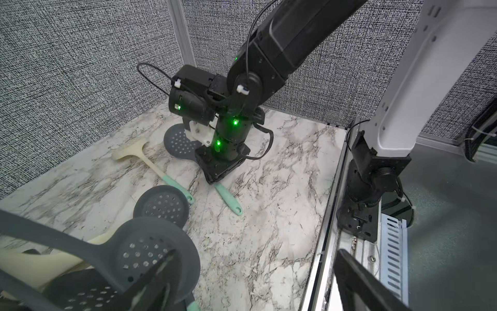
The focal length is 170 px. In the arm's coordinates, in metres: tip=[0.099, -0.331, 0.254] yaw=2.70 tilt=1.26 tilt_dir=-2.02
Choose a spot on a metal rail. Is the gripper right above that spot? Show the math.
Metal rail: pixel (330, 215)
Spot straight below the gripper: below the image
Gap right in the image ≈ 0.165 m
Gap up in the image ≈ 0.150 m
Image right, in the arm's axes = (cos(yaw), sin(yaw)) = (cos(2.70), sin(2.70)) = (-0.904, 0.427)
Image up, in the arm's axes = (-sin(yaw), cos(yaw)) = (-0.427, -0.904)
Move = gap right · image right + gap up · image up = 0.165 · (-0.904, 0.427) + 0.150 · (-0.427, -0.904) = (-0.213, -0.065) m
New position = tip + move = (0.099, -0.331) + (-0.213, -0.065) = (-0.114, -0.396) m
Length of the move = √((-0.213)² + (-0.065)²) = 0.223 m
Lined up (within 0.02 m)? 0.223 ≥ 0.02, so no
